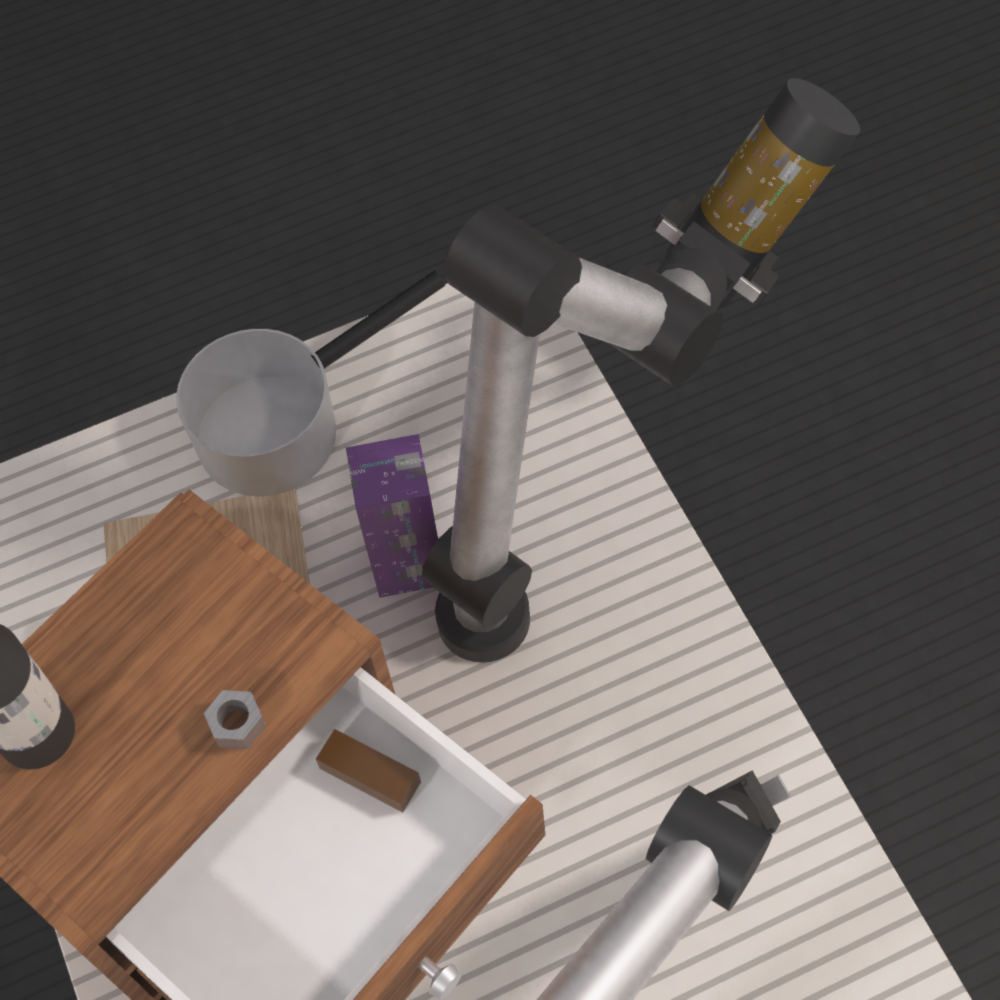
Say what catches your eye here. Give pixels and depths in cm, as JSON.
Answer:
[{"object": "box", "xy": [393, 511], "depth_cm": 170.2}, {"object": "block", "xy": [368, 770], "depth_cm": 133.4}]

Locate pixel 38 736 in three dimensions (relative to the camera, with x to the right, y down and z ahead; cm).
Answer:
(-33.9, 17.4, 123.8)

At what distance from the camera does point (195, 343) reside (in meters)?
3.084

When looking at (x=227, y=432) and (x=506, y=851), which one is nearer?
(x=506, y=851)

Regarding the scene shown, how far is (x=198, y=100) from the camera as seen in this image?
337.1 cm

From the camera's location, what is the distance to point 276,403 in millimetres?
1989

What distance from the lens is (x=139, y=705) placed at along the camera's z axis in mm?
1299

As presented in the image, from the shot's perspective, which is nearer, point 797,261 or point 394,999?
point 394,999

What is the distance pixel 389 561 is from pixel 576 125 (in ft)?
5.622

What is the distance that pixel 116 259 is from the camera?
3187 mm

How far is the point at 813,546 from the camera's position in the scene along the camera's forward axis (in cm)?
281.6

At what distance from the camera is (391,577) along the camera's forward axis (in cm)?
182.6

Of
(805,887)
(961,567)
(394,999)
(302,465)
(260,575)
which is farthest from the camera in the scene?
(961,567)

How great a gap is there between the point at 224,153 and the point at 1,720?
7.461ft

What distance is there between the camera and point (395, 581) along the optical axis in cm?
183.6

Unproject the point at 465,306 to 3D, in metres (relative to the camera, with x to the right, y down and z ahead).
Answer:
(-0.042, -0.235, 2.049)

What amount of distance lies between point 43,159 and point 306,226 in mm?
564

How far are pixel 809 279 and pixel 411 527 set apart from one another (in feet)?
5.104
